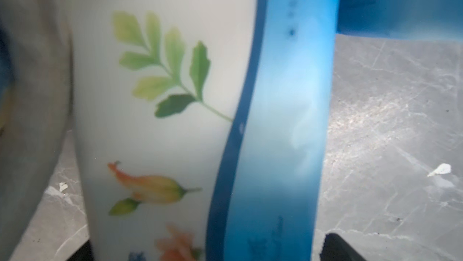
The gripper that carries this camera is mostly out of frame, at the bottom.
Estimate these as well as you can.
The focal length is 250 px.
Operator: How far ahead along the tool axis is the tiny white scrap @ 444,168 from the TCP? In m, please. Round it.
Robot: 0.06 metres
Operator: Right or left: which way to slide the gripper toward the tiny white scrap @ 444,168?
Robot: right
